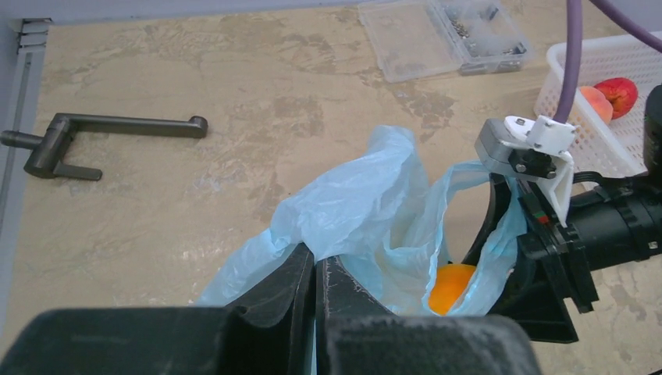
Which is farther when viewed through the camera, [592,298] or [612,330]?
[612,330]

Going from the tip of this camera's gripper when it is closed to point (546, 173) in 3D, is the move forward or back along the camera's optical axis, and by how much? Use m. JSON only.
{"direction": "forward", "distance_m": 0.062}

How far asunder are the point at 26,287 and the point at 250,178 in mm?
265

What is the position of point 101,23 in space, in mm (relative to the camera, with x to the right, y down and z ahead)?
(-393, -280, 554)

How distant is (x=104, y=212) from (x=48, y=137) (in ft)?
0.39

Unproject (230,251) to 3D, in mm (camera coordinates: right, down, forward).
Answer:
(-125, 73, 397)

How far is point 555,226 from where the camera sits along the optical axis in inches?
8.71

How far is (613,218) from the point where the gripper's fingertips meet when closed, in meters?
0.21

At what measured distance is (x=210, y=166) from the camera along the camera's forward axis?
1.472 feet

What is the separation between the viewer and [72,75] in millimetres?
495

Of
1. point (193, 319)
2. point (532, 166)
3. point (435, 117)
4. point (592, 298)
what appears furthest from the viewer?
point (435, 117)

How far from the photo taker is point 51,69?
1.629ft

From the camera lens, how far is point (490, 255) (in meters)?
0.27

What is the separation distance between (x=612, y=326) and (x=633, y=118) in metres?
0.39

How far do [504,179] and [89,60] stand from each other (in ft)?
1.98

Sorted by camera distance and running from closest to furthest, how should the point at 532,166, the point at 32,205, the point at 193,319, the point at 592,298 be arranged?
the point at 193,319
the point at 532,166
the point at 592,298
the point at 32,205

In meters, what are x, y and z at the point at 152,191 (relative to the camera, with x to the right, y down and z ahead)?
(-0.233, 0.001, 0.423)

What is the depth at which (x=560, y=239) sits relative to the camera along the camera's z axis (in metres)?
0.21

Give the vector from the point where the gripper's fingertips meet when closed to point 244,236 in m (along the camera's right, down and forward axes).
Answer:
(-0.104, 0.031, 0.260)

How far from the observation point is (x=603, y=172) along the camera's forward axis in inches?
17.59

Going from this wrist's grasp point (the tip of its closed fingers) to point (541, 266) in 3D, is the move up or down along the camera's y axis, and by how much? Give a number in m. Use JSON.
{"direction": "down", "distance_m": 0.026}

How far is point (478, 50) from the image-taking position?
2.015ft

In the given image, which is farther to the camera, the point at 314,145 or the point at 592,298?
the point at 314,145

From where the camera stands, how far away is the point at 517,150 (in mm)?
207

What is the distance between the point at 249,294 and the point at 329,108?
45.9cm

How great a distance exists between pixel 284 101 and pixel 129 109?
0.729 feet

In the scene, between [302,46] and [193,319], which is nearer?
[193,319]
